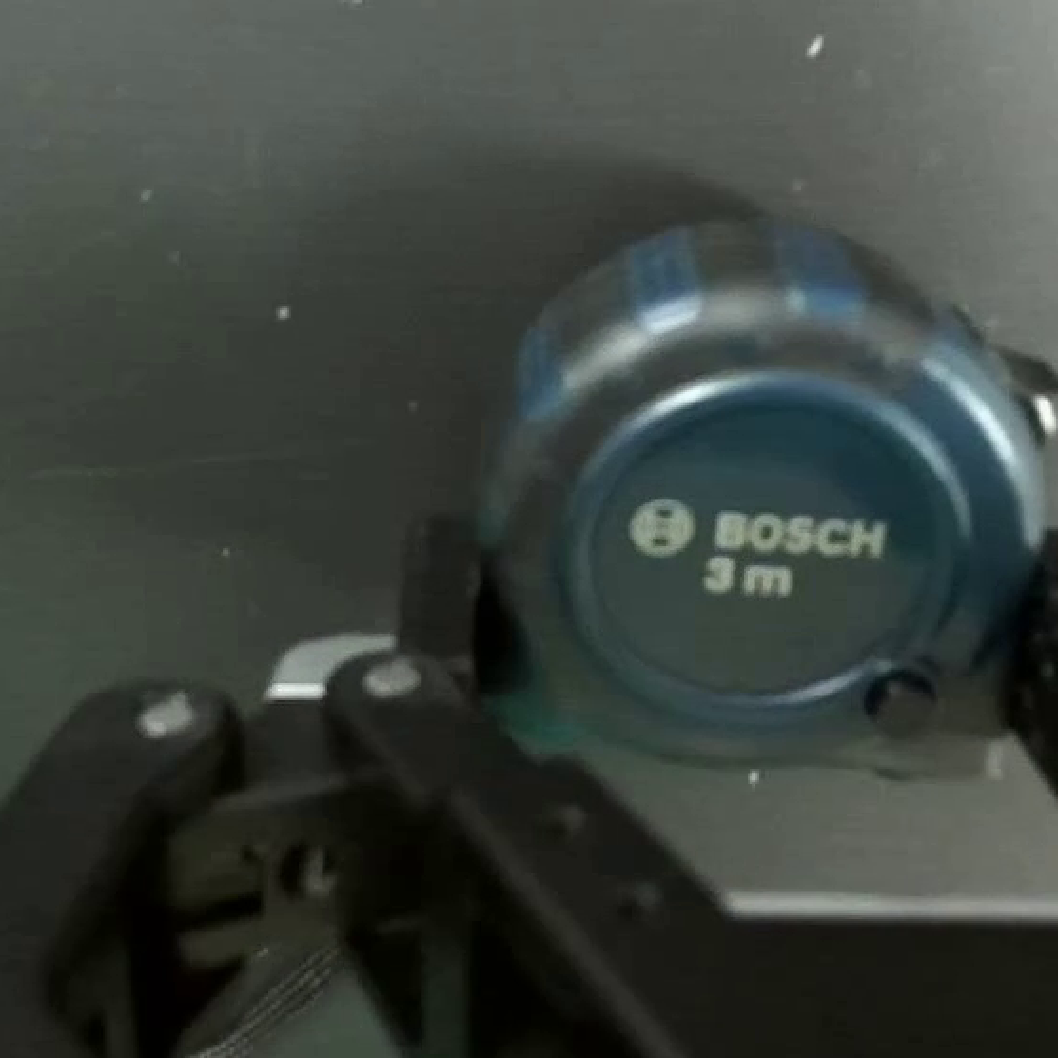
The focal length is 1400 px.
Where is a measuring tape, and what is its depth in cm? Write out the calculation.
Location: (765, 472)
Edges: (498, 434), (1033, 561)
Span in pixels = sqrt((1033 - 498)^2 + (561 - 434)^2) = 550 px
Real span: about 5.7 cm
Distance from the camera = focal length * real span / span in pixels = 1400 * 5.7 / 550 = 14.5 cm
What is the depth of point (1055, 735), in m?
0.148
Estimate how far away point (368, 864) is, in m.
0.118
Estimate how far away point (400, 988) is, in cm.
11.4
